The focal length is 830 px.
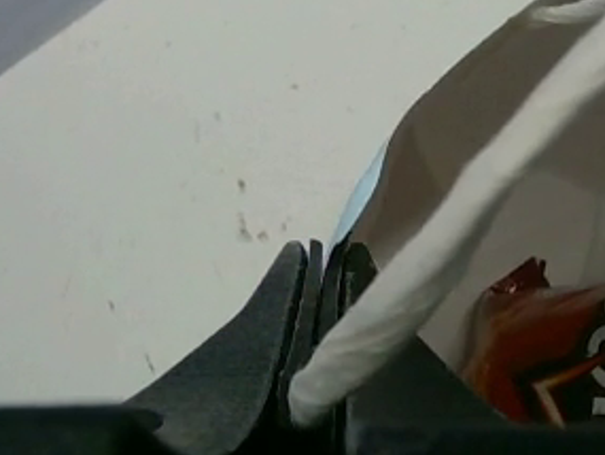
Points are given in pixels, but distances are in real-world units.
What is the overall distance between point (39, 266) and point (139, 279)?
0.259ft

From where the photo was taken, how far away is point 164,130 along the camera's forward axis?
552 mm

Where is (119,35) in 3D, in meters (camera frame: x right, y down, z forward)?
(-0.131, -0.139, 0.599)

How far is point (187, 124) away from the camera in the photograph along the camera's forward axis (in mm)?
546

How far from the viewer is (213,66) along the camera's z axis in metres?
0.554

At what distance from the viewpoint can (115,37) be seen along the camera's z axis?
60.0 centimetres

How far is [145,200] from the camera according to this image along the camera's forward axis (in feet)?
1.768

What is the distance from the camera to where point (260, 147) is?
51.7 cm

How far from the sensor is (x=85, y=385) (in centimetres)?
51.0

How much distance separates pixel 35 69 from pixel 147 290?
0.215 metres

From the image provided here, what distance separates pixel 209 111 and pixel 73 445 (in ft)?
1.680

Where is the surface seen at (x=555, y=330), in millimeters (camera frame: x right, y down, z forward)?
(87, 35, 282)

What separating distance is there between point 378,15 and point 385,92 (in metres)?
0.056

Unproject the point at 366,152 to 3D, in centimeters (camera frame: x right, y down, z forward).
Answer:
(3.8, -4.5, 48.6)

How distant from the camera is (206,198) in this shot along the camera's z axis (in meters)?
0.520

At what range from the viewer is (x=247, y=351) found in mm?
100

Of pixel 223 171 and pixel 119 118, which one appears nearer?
pixel 223 171

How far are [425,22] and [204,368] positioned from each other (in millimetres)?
438

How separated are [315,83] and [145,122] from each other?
0.123 meters
